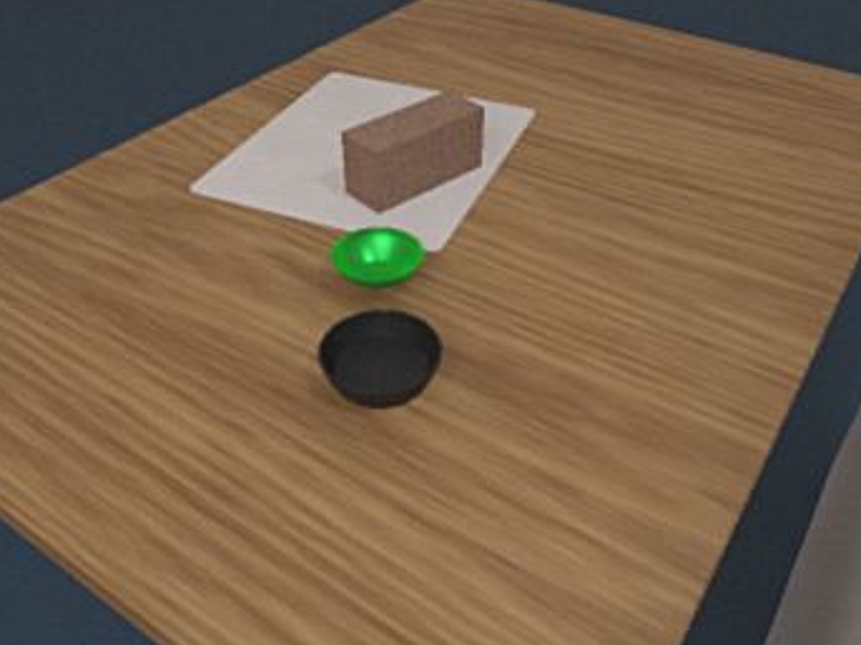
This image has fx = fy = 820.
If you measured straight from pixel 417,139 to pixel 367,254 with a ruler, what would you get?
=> 13.7cm
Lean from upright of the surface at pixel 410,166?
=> 0°
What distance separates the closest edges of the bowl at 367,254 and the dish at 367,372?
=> 3.2cm
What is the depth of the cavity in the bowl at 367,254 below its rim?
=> 2.3cm
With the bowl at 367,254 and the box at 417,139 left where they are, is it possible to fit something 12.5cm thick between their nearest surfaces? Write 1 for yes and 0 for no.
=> 0
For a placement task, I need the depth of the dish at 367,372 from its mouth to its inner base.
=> 2.1cm
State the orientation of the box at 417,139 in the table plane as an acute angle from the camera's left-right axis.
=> 42°
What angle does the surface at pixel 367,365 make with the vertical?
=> 90°
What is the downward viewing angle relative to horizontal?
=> 41°
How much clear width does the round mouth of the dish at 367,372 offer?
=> 9.0cm
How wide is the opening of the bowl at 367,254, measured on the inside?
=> 8.0cm
